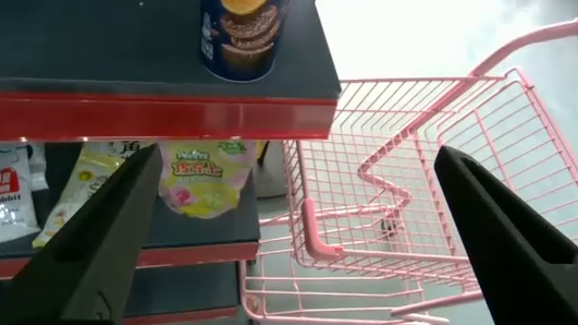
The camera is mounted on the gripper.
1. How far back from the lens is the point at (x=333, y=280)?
110.5 centimeters.
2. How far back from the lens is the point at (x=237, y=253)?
66.7 centimeters.
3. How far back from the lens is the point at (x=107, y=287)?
8.2 centimeters.
